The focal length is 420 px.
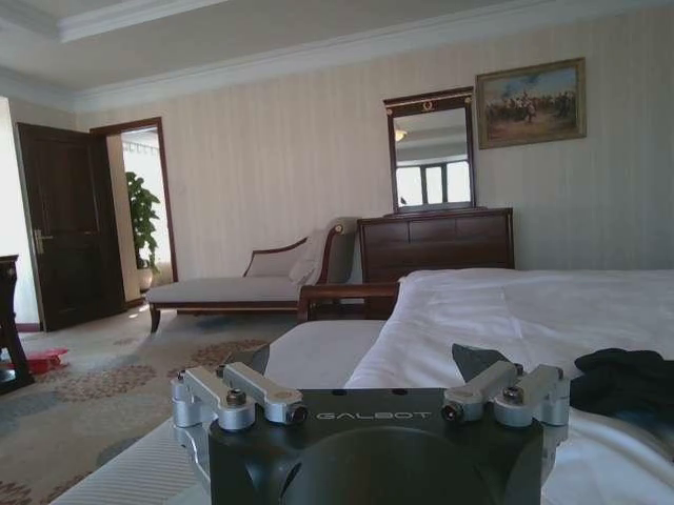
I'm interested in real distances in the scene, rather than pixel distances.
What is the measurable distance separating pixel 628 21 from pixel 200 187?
12.767 feet

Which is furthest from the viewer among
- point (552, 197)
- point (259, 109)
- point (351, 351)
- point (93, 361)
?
point (259, 109)

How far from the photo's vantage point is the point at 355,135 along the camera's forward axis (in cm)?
374.1

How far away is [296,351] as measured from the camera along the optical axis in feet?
4.59

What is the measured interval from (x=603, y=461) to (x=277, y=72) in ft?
13.36

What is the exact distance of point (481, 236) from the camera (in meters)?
3.08

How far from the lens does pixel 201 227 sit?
167.76 inches

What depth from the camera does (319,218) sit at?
391.6cm

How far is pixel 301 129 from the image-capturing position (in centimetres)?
387.2

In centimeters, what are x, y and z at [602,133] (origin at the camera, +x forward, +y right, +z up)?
(320.6, 206.2, 98.2)

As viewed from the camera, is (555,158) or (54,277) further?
(54,277)

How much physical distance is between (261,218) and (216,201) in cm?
52.5

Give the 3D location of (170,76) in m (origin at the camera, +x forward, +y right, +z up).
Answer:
(4.138, -1.689, 1.836)

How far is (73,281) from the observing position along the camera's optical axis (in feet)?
13.74

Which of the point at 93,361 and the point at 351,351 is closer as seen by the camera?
the point at 351,351

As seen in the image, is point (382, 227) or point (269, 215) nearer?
point (382, 227)

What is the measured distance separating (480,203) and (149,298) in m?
2.98

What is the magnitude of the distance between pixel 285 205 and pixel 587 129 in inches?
103.19

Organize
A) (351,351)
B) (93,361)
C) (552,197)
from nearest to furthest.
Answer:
(351,351)
(93,361)
(552,197)

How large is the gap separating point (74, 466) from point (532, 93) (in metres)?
3.75

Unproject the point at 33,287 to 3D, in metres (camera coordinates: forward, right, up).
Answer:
(3.928, -2.911, -0.276)

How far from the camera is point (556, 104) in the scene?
3262 millimetres

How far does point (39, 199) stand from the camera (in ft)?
12.86
